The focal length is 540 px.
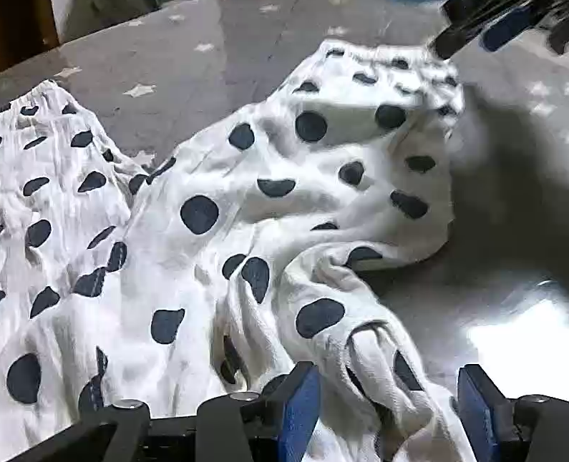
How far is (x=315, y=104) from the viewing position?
0.311m

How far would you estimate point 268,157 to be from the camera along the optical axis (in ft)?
0.971

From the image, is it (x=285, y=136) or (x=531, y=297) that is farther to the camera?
(x=285, y=136)

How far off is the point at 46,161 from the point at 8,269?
0.357ft

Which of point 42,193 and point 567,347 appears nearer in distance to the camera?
point 567,347

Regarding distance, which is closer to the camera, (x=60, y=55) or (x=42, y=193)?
(x=42, y=193)

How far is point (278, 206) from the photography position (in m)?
0.275

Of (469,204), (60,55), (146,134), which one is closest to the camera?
(469,204)

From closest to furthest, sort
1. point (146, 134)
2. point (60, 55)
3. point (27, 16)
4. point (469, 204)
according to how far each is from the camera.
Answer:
point (469, 204)
point (146, 134)
point (60, 55)
point (27, 16)

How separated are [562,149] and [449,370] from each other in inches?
8.08

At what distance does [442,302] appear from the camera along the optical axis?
0.236 meters

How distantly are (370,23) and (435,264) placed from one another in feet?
1.180

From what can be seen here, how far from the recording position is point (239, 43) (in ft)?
1.637

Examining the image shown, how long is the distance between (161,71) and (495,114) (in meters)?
0.292

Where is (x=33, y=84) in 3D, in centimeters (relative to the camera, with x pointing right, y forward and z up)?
(-26.1, 48.6, 14.6)

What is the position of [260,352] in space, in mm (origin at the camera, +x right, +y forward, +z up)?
(-10, 208, -48)

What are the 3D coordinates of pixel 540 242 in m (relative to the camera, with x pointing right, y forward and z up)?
(0.135, 0.261, -0.006)

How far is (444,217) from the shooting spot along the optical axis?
0.266 metres

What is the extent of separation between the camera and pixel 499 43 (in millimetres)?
334

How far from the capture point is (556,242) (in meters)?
0.260

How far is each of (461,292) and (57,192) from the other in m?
0.253

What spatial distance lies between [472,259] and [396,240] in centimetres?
4.1

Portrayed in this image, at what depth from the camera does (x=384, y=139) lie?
304 millimetres
